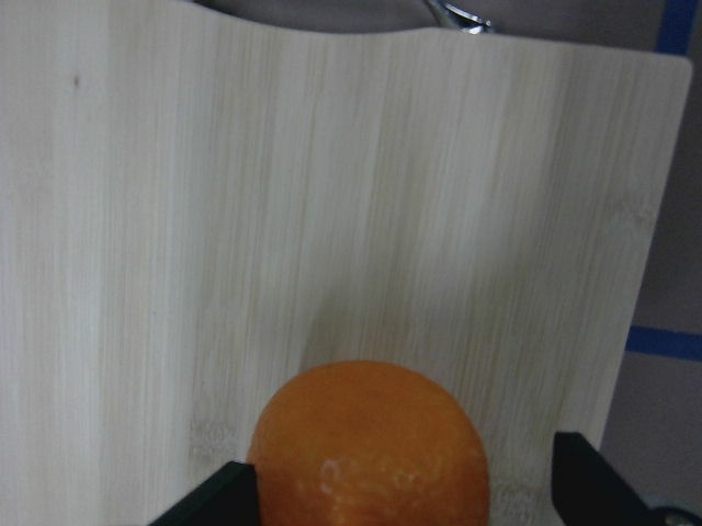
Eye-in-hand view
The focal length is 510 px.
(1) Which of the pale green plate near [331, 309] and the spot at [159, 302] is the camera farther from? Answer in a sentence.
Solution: I don't see any pale green plate in this image.
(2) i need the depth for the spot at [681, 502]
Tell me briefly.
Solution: 17.4 cm, roughly.
